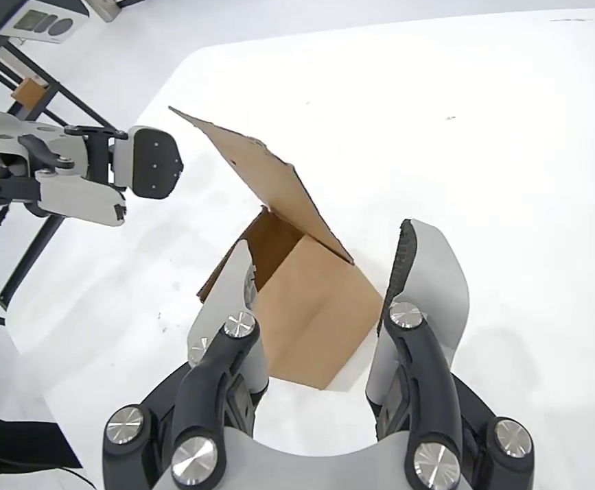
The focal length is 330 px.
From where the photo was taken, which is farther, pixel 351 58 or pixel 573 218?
pixel 351 58

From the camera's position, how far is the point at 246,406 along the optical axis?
3.37 inches

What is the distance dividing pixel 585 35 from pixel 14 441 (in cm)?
123.6

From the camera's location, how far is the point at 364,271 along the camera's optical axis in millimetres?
267

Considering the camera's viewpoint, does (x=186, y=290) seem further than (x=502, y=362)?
Yes

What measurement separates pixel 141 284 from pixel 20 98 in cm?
119.9

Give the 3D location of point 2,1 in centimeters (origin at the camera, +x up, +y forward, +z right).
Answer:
(13.4, 18.0, -16.3)

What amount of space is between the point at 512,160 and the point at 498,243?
2.91 inches

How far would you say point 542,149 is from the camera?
0.235 m

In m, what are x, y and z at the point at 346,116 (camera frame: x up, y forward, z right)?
(0.140, 0.361, 0.049)

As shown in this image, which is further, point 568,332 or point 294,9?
point 294,9

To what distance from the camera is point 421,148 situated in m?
0.292

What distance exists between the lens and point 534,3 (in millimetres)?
1168

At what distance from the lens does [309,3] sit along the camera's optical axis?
6.549 ft

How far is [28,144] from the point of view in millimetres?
197

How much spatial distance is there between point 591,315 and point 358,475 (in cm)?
20.2

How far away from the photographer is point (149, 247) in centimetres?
43.0

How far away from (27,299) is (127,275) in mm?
236

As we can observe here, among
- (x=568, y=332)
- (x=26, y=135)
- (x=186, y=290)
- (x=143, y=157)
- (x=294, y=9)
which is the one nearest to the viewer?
(x=568, y=332)

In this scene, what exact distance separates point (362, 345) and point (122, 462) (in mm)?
193

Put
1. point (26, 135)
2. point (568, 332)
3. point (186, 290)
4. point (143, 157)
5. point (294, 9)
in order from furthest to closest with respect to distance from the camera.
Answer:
1. point (294, 9)
2. point (186, 290)
3. point (143, 157)
4. point (26, 135)
5. point (568, 332)

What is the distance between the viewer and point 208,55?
607mm

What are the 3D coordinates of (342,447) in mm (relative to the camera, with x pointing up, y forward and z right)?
(-135, 216, 28)
